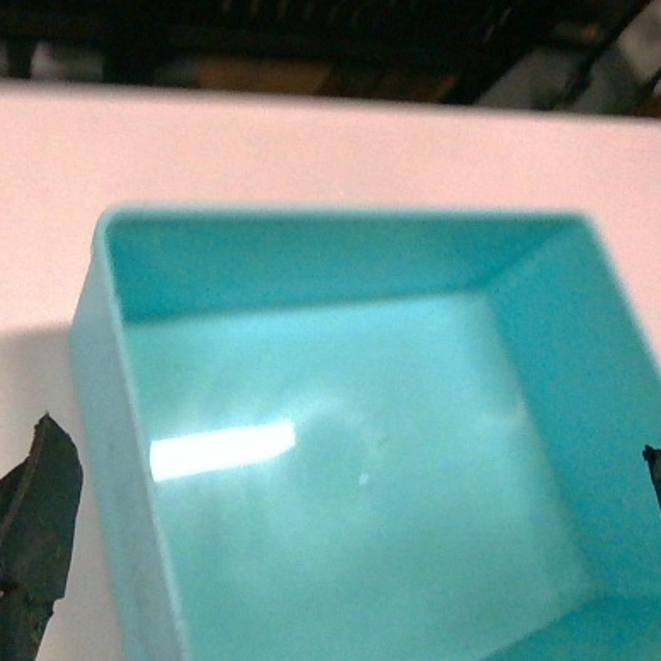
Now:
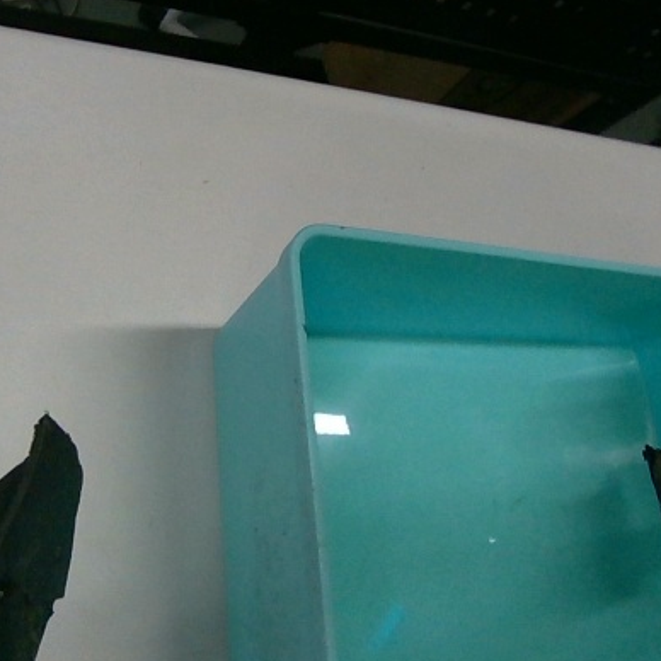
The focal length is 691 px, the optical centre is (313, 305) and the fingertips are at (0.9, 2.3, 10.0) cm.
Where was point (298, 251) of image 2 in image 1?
[103, 236]
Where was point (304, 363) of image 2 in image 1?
[124, 350]
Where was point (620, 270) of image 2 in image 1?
[434, 218]
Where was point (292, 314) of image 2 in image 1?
[109, 302]
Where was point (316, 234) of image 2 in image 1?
[116, 216]
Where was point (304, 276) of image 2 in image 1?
[116, 262]
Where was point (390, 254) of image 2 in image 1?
[201, 229]
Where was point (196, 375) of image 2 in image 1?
[56, 369]
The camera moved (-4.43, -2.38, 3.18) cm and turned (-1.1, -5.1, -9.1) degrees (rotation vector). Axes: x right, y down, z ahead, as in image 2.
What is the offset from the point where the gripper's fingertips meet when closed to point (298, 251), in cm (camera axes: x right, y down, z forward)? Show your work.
In image 1: (103, 236)
Lens distortion: small
Without the rotation = (103, 236) rotated by (1.1, 5.1, 9.1) degrees = (182, 197)
Parallax in x = 182 - 298 = -116 px
Pixels from centre = 182 - 313 = -131 px
Depth = (focal length * move right - pixels from centre * move ahead) / parallax = (691 * (-4.43) - (-131) * 3.18) / (-116) = (-3061.13 - (-416.58)) / (-116) = -2644.55 / (-116) = 22.8 cm
Right of the camera = (x - centre x) * depth / focal length = (298 - 313) * 22.8 / 691 = -0.5 cm
Down from the camera = (y - centre y) * depth / focal length = (251 - 305) * 22.8 / 691 = -1.8 cm
From the fingertips = (right, down, depth) - fingertips = (-0.5, -1.8, 22.8) - (0.9, 2.3, 10.0) = (-1.4, -4.1, 12.8) cm
Between the fingers? no
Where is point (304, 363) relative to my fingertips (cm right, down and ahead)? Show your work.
In image 1: (124, 350)
Lens distortion: small
Without the rotation = (124, 350) rotated by (1.1, 5.1, 9.1) degrees = (185, 311)
Parallax in x = 185 - 304 = -119 px
Pixels from centre = 185 - 313 = -128 px
Depth = (focal length * move right - pixels from centre * move ahead) / parallax = (691 * (-4.43) - (-128) * 3.18) / (-119) = (-3061.13 - (-407.04)) / (-119) = -2654.09 / (-119) = 22.3 cm
Right of the camera = (x - centre x) * depth / focal length = (304 - 313) * 22.3 / 691 = -0.3 cm
Down from the camera = (y - centre y) * depth / focal length = (363 - 305) * 22.3 / 691 = 1.9 cm
From the fingertips = (right, down, depth) - fingertips = (-0.3, 1.9, 22.3) - (0.9, 2.3, 10.0) = (-1.2, -0.4, 12.3) cm
Between the fingers? no
